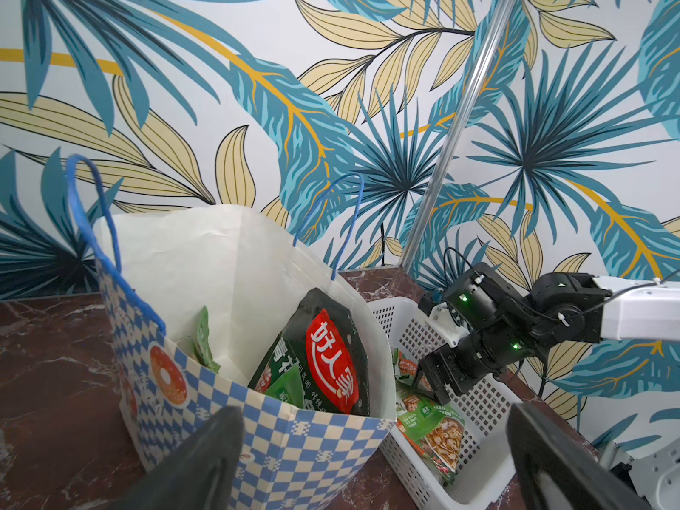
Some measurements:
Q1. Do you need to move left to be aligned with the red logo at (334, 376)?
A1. Yes.

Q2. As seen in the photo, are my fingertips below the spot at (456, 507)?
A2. No.

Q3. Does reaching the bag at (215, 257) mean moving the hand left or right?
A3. left

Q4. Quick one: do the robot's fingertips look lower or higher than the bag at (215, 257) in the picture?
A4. Lower.

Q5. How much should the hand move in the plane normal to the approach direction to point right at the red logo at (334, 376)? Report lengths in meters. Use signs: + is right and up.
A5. [-0.043, -0.158]

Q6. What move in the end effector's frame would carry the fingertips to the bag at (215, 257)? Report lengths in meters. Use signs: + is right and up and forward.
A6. [-0.227, -0.100, 0.298]

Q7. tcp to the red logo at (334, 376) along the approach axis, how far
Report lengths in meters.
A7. 0.153

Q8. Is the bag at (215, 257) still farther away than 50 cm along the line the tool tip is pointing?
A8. No.

